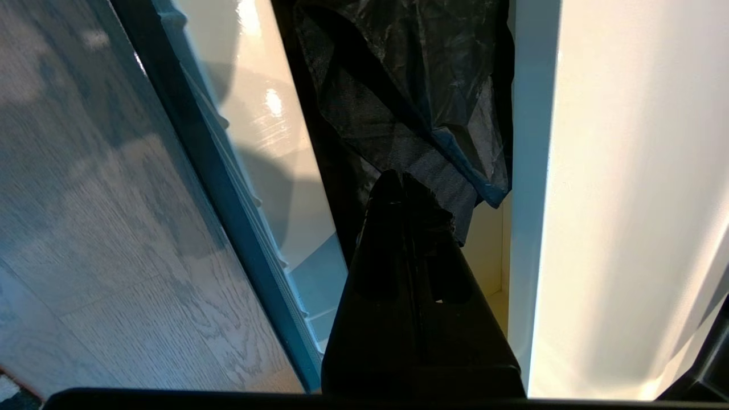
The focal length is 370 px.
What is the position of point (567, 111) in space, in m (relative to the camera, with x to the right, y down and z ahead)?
(0.075, -0.036, 0.137)

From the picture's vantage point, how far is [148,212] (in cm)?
47.5

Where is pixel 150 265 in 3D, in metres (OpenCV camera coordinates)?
(-0.298, 0.081, 0.505)

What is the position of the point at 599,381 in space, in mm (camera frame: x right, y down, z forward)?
(187, 141, 293)

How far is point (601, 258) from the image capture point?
20.3cm

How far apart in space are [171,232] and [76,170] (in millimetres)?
130

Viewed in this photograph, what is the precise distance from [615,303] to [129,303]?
570 mm

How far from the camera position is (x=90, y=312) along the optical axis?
49.2 cm

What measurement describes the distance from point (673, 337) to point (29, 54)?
26.76 inches

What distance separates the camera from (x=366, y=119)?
0.447 feet

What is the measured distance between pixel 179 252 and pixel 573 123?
1.698 ft

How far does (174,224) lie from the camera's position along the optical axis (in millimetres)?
497

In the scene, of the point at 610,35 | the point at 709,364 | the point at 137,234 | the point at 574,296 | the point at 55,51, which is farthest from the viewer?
the point at 709,364

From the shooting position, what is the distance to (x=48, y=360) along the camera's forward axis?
19.33 inches

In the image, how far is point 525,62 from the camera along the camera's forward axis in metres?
0.13

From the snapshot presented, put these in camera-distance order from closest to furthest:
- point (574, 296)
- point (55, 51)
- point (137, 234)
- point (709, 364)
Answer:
point (574, 296), point (55, 51), point (137, 234), point (709, 364)

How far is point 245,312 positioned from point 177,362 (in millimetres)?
129

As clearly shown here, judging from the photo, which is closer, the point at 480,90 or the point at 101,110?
the point at 480,90

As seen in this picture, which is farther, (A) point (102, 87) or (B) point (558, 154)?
(A) point (102, 87)

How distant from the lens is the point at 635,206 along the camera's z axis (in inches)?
7.72

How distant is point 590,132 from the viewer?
0.15 m

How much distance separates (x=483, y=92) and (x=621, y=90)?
0.193 feet

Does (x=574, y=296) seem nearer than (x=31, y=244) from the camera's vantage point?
Yes
